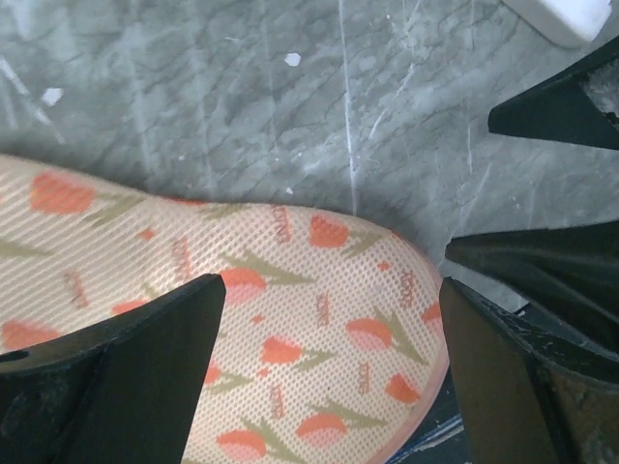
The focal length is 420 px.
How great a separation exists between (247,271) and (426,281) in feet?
0.31

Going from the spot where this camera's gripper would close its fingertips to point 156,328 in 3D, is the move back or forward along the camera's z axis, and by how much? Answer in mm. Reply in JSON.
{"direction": "back", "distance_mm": 48}

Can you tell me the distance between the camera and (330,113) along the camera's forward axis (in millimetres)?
226

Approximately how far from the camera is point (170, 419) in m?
0.11

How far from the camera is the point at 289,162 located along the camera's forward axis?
23.0cm

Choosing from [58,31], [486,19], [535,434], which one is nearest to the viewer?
[535,434]

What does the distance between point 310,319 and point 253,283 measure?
0.04m

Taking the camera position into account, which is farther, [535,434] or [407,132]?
[407,132]

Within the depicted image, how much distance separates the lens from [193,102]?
0.695 feet

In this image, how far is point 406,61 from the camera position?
22.4cm

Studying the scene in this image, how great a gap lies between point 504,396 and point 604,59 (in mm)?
154

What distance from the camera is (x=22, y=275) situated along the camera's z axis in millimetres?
187

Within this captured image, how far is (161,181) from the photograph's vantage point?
0.22 metres

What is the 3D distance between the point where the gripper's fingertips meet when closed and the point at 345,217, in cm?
7.3

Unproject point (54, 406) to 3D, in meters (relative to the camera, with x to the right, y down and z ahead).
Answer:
(-0.040, 0.027, 0.068)

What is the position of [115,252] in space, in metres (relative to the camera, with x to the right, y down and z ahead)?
(-0.086, 0.009, 0.194)

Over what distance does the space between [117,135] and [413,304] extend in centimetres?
17.3

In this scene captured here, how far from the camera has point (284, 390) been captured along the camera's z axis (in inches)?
9.56

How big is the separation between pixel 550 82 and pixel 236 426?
0.24 m

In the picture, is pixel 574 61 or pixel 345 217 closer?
pixel 345 217

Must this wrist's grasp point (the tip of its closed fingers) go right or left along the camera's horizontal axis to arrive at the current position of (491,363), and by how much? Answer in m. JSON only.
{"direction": "right", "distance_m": 0.034}

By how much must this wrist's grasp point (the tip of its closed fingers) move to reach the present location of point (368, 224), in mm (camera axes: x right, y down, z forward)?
(23, -22, 69)

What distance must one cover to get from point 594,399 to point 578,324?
0.13 metres

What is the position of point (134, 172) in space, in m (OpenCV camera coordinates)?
(-0.087, -0.030, 0.217)

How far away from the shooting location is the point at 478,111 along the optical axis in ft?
0.79

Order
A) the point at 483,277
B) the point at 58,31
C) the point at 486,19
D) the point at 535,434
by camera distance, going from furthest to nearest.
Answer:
the point at 483,277 → the point at 486,19 → the point at 58,31 → the point at 535,434
